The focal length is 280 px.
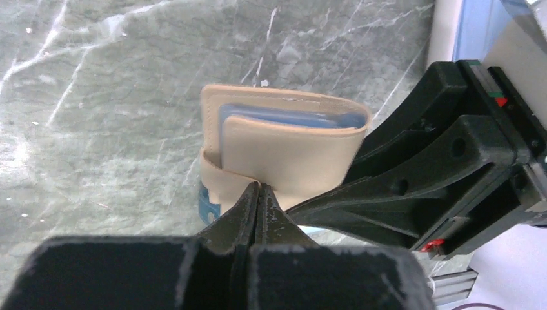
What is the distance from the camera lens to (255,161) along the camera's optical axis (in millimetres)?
139

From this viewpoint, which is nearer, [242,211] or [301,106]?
[242,211]

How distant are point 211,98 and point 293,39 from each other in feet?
0.495

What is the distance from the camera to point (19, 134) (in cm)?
18.3

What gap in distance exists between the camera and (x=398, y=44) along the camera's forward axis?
1.020 feet

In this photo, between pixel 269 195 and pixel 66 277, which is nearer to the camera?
pixel 66 277

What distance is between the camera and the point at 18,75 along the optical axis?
0.174 m

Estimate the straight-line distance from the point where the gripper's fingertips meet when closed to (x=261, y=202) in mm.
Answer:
37

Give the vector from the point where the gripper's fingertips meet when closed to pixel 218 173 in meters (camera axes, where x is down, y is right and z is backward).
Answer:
(-0.008, -0.023, -0.001)

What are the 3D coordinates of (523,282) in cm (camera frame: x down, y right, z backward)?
(26.0, 51.8, -57.1)

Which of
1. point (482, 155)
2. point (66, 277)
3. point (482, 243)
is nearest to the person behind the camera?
point (66, 277)

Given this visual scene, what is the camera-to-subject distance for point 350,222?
0.176m

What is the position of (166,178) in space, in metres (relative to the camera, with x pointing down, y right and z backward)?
(0.019, -0.091, -0.237)

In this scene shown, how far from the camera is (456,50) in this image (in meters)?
0.327

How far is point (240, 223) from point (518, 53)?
135 mm

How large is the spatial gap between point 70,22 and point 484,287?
851 mm

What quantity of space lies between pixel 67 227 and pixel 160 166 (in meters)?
0.082

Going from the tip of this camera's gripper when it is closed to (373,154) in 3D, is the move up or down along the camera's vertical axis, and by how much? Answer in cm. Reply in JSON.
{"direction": "up", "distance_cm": 1.9}

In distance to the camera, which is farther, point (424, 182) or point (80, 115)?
point (80, 115)

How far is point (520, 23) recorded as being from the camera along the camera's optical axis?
0.116 meters

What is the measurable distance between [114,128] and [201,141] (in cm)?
6.7

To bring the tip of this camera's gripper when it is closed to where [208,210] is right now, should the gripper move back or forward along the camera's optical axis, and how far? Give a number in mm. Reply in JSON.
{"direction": "forward", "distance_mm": 86}

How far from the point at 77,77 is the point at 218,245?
183 mm

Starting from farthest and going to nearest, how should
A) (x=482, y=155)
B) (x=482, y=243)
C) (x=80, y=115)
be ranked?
(x=80, y=115)
(x=482, y=243)
(x=482, y=155)

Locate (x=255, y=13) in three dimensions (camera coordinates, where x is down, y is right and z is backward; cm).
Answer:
(-11.8, -1.5, -22.9)

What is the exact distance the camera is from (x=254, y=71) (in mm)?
244

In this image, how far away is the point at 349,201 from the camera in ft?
0.500
